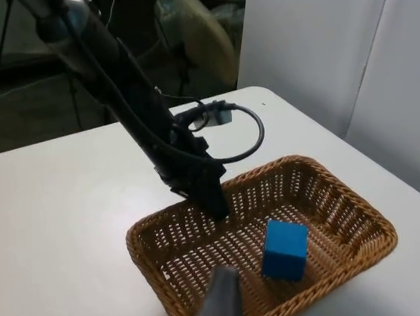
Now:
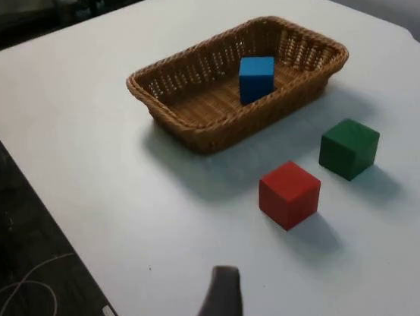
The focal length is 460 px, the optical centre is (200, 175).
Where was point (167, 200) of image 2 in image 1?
out of view
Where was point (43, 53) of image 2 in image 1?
[43, 166]
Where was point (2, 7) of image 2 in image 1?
[11, 47]
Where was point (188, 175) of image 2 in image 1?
out of view
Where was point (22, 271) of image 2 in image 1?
out of view
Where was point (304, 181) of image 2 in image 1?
out of view
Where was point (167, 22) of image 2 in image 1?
hidden
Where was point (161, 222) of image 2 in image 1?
out of view
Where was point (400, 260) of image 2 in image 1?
out of view
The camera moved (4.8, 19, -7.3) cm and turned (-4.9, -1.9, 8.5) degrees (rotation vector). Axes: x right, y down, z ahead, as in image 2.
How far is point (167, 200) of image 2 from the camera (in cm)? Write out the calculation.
Match in image 1: out of view, so can't triangulate
Depth by eye ≈ 58.4 cm
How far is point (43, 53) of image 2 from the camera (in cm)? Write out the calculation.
Match in image 1: (43, 166)
Lens distortion: small
Without the rotation = (43, 166) rotated by (4.9, 1.9, -8.5) degrees = (57, 149)
Shift in y = 149 − 53 = 96 px
Pixels from centre = 149 − 175 = -26 px
Depth = (focal length × move down − pixels from centre × move ahead) ÷ shift = (460 × 19 − (-26) × (-7.3)) ÷ 96 = (8740 − 189.8) ÷ 96 = 8550.2 ÷ 96 = 89.1 cm
